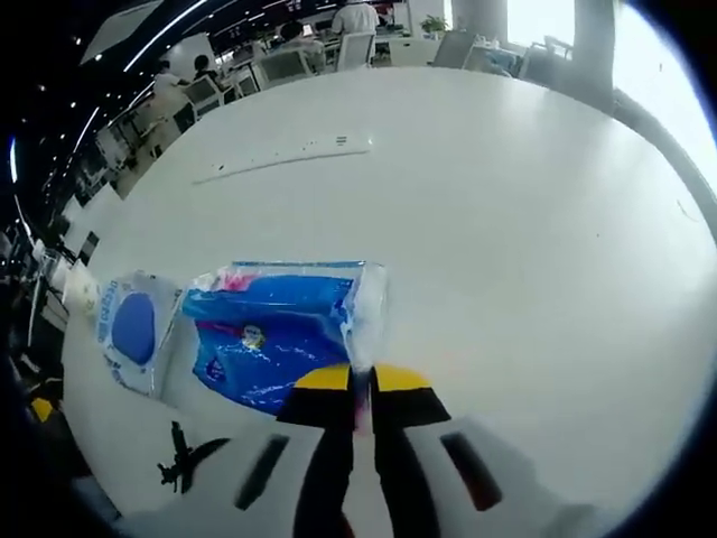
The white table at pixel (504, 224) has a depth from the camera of 17.0cm.
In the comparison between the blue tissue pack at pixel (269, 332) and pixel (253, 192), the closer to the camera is the blue tissue pack at pixel (269, 332).
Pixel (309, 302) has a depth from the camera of 11.5cm.
